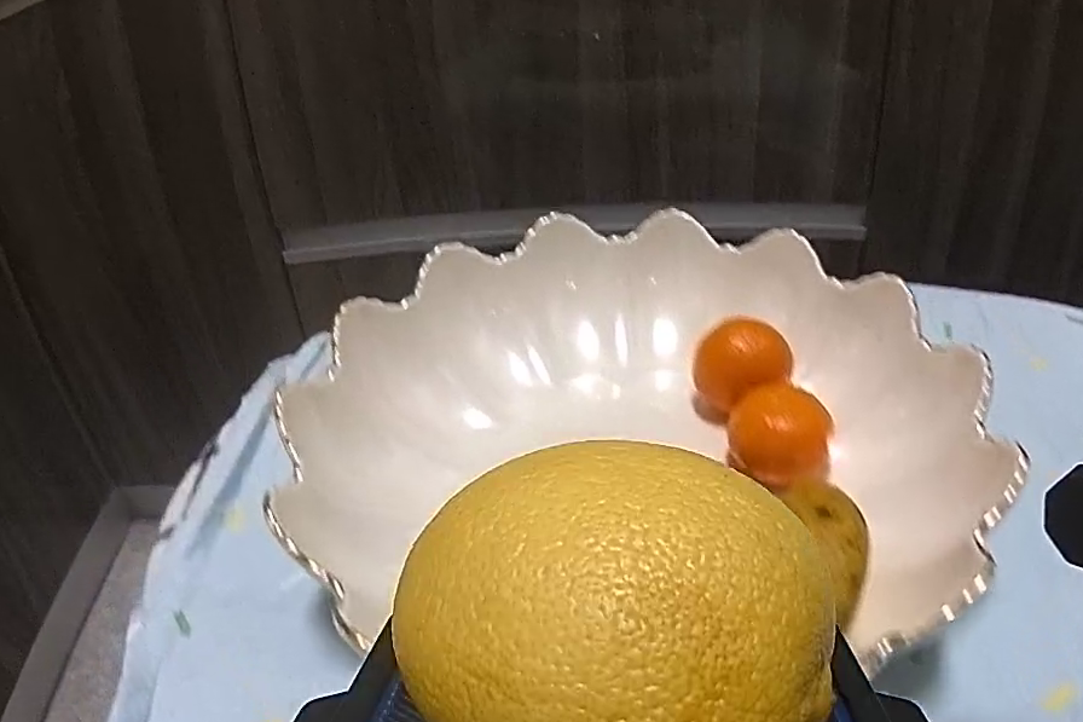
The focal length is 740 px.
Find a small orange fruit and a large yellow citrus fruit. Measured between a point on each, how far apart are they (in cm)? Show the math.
Small orange fruit: at (741, 351), depth ≈ 32.1 cm
Large yellow citrus fruit: at (614, 618), depth ≈ 7.5 cm
Difference across the image ≈ 8.1 cm
Depth difference = 32.1 - 7.5 = 24.6 cm
Total distance = sqrt(difference across the image^2 + depth difference^2) = sqrt(8.1^2 + 24.6^2) = 25.9 cm
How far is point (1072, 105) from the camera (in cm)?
57.7
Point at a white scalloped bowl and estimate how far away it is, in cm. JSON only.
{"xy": [573, 334], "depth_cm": 37.2}
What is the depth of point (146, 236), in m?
0.653
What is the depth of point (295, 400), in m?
0.272
